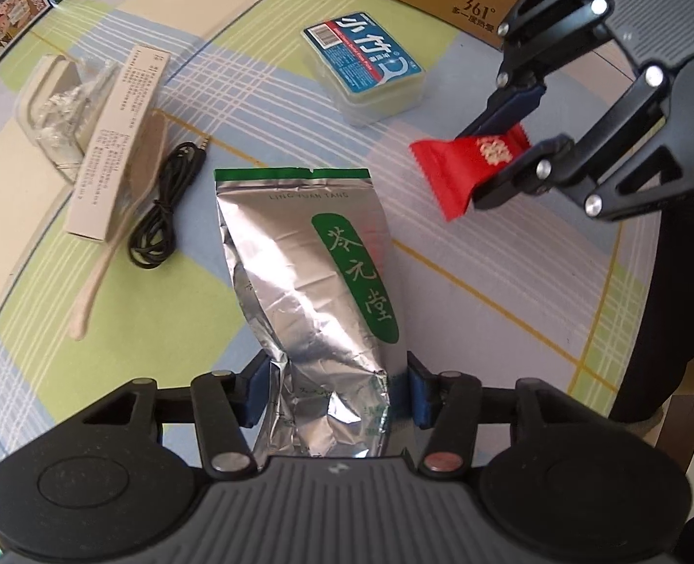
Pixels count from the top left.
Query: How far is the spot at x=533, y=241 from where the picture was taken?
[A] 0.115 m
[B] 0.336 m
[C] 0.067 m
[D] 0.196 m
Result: D
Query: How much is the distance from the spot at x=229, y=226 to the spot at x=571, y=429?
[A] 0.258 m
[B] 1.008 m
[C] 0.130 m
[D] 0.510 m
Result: C
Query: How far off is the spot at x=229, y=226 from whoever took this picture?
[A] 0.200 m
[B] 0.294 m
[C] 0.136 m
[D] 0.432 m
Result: C
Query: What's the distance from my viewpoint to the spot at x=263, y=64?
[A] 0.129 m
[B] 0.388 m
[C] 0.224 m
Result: C
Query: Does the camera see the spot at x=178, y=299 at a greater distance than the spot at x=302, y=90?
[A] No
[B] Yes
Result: A
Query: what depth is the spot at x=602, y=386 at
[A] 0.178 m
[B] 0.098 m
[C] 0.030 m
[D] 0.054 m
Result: A
